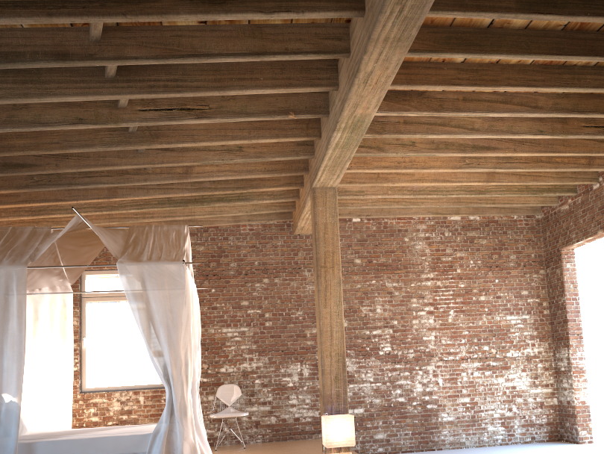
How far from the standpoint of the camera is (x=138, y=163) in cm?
726

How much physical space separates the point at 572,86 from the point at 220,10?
11.0 ft

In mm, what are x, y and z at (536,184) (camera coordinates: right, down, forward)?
(3444, -623, 9592)

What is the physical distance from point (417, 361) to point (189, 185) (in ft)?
14.5

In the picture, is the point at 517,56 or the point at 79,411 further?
the point at 79,411

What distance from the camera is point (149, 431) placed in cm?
635

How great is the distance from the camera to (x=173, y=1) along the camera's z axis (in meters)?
4.51

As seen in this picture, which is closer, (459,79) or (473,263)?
(459,79)

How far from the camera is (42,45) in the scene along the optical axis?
196 inches

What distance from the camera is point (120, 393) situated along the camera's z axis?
9.53 meters

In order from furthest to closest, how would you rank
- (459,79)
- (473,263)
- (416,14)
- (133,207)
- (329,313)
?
(473,263)
(133,207)
(329,313)
(459,79)
(416,14)

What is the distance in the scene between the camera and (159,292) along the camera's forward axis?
6.43 metres

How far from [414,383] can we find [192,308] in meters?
4.43

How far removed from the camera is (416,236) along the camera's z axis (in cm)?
1052

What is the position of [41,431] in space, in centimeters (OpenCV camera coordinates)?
(-305, 239, 772)

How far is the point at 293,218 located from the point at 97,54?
215 inches

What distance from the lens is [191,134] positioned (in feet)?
22.2

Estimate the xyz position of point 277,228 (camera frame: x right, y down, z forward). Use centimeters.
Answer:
(-39, 4, 1032)

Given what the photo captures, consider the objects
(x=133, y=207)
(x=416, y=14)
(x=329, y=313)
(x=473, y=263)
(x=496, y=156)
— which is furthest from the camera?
(x=473, y=263)

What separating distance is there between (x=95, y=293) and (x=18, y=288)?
3665 millimetres

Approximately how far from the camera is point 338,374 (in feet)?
23.9

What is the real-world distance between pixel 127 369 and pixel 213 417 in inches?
63.5
